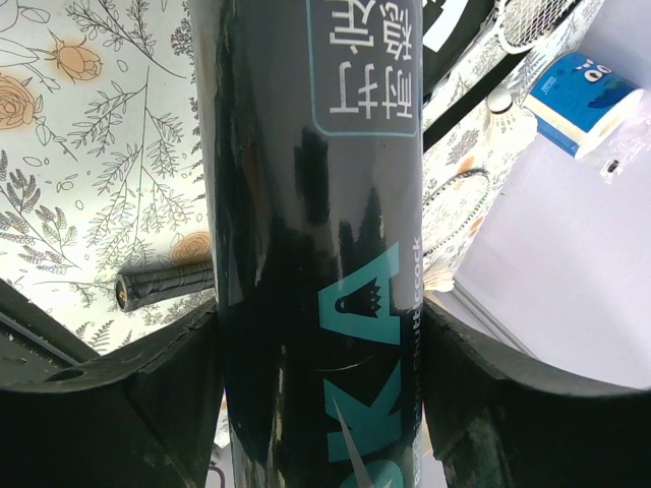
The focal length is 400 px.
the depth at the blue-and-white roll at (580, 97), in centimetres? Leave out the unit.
50.6
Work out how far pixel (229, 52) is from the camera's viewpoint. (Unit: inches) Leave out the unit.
3.7
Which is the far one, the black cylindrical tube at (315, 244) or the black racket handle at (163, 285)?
black racket handle
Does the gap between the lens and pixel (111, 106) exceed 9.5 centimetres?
yes
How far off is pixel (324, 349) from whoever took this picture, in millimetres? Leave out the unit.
100
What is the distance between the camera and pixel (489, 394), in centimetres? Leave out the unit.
7.2
